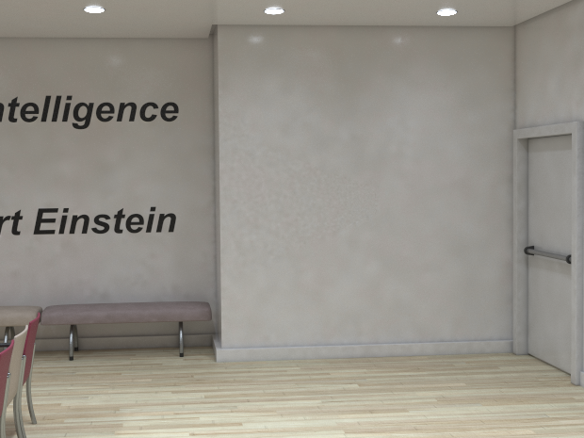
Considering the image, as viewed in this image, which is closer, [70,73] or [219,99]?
[219,99]

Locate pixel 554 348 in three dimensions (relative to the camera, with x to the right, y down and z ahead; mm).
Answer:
(2595, 1288, 8447)

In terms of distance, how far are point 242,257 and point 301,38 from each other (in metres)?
2.38

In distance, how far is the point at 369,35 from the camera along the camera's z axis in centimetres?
884

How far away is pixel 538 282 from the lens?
877 centimetres

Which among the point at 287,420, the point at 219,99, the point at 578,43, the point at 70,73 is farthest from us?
the point at 70,73

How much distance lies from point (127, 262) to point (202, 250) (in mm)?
867

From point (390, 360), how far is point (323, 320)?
0.80 meters

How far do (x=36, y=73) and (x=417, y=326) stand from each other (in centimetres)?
504

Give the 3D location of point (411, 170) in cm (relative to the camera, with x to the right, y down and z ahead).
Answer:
(127, -51, 898)

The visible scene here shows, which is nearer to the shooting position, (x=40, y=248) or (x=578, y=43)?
(x=578, y=43)

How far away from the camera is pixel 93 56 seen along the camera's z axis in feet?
30.4

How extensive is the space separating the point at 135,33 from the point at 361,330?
4022 mm

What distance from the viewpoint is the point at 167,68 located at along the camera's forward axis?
9.37m

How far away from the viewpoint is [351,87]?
29.0 ft

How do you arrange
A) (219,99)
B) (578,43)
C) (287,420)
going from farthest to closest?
(219,99) > (578,43) > (287,420)

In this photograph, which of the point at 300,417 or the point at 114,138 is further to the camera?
the point at 114,138

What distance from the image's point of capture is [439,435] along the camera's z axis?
6.29 meters

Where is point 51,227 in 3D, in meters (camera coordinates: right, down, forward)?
(-2.71, 0.10, 9.28)

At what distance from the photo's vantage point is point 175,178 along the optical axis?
31.0 feet

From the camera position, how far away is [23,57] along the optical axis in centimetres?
914

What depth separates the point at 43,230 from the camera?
30.4 ft

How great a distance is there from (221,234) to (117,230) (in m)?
1.41
